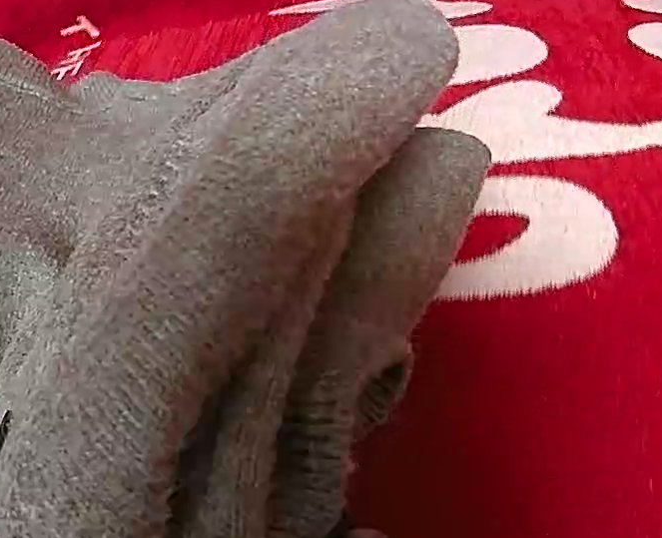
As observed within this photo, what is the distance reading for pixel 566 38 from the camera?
32.2 centimetres

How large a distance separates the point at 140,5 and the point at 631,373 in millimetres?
403

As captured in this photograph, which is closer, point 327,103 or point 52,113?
point 327,103

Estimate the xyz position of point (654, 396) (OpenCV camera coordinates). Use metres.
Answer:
(0.112, 0.040, 0.183)

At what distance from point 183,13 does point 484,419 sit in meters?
0.365

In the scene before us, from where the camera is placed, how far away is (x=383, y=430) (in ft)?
0.625

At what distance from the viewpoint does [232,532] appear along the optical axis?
76 mm

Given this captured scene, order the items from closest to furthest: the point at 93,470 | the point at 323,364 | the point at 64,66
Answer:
the point at 93,470
the point at 323,364
the point at 64,66

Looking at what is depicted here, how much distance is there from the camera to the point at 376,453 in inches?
7.33

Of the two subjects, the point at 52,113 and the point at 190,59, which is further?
the point at 190,59

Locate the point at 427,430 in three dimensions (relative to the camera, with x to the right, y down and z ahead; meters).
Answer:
(0.032, 0.050, 0.189)

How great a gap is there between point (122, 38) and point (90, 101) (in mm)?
261

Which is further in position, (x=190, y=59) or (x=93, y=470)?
(x=190, y=59)

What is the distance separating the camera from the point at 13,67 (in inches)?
8.49

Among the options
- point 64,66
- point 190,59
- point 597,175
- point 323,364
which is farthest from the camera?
point 64,66

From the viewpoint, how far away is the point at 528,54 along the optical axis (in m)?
0.315

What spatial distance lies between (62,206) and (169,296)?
105mm

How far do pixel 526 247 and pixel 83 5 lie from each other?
37.3 centimetres

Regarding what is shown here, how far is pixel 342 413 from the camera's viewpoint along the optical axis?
0.094 meters

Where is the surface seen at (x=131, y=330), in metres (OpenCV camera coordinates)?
(-0.025, 0.008, 0.076)

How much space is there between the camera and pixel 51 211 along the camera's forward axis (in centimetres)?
16.3

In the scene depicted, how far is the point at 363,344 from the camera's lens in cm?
10.0

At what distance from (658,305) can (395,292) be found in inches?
5.78
